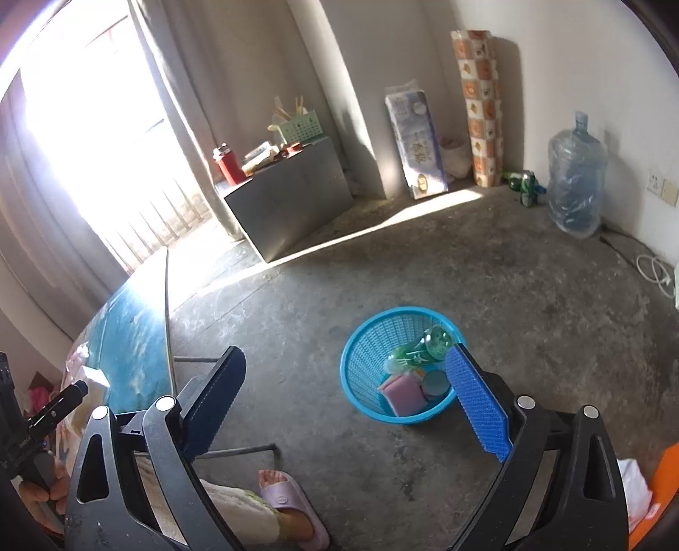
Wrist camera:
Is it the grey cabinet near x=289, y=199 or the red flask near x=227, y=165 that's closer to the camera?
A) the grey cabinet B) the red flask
B
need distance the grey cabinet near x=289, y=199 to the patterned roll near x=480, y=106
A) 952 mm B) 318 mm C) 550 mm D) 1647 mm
A
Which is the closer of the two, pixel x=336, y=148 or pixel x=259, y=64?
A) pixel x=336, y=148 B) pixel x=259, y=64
B
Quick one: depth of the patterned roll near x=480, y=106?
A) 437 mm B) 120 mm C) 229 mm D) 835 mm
D
